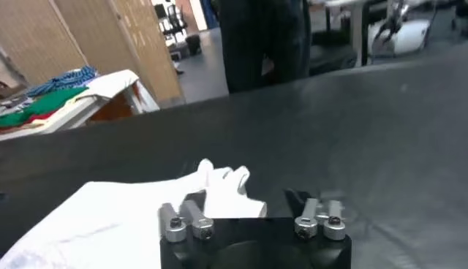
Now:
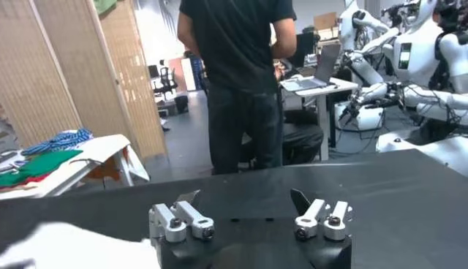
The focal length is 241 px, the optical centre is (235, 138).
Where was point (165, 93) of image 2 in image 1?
[175, 35]
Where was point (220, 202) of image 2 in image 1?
[243, 119]
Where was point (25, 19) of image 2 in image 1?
out of view
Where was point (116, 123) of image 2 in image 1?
[125, 64]
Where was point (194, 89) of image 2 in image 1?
[206, 28]
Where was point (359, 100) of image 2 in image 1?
[403, 10]
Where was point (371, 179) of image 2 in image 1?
[451, 75]
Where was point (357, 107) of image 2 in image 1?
[399, 21]
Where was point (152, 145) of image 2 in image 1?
[166, 86]
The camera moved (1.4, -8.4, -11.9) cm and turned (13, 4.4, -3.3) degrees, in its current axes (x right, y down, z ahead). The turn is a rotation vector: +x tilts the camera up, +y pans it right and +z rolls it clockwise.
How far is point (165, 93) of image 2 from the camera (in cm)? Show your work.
Same point in image 1: (175, 35)
Lens distortion: small
With the camera's turn undone = (175, 35) rotated by (-13, -4.4, 3.3) degrees = (164, 90)
Shift in y = 90 - 93 = -3 px, too small to triangulate
Depth ≈ 637.3 cm
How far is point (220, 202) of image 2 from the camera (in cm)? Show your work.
Same point in image 1: (243, 119)
Lens distortion: small
With the camera's turn undone = (243, 119) rotated by (-13, -4.4, 3.3) degrees = (224, 174)
Shift in y = 174 - 202 = -28 px
Pixels from centre = 174 - 138 = 36 px
Depth = (focal length * move down - pixels from centre * move ahead) / shift = (241 * (-8.4) - 36 * (-11.9)) / (-28) = (-2024.4 - (-428.4)) / (-28) = -1596 / (-28) = 57.0 cm
